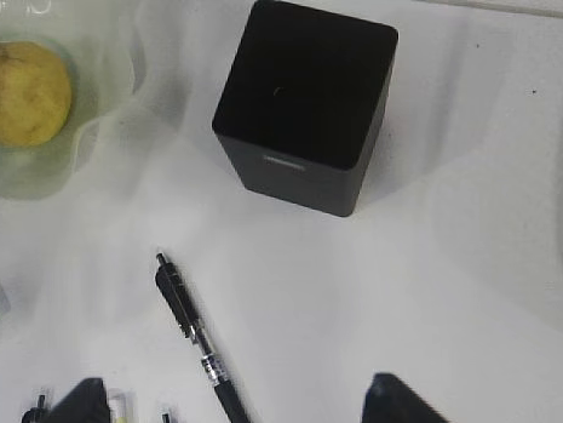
<question>State the lateral offset of the pear with respect to the gripper tips.
1: left by 131mm 2: right by 131mm</question>
<answer>1</answer>
<question>Camera-to-pear range?
1: 526mm 2: 742mm 3: 373mm 4: 1047mm</question>
<answer>3</answer>
